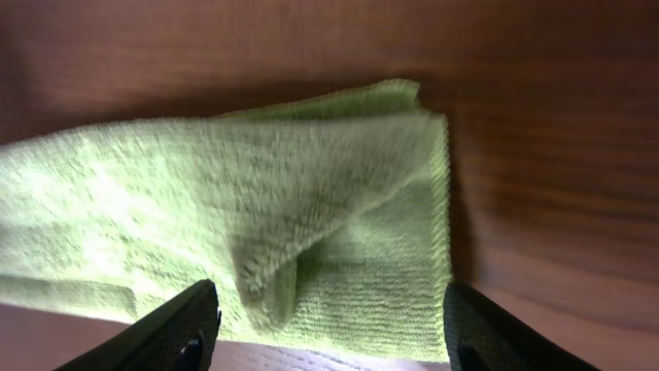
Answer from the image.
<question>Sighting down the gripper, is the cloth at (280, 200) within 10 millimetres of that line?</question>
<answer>No.</answer>
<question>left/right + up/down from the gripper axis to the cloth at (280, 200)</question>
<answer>15 millimetres left, 21 millimetres up.</answer>
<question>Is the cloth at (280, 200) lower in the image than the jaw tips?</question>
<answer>No.</answer>
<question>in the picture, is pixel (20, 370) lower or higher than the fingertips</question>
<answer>Lower.</answer>
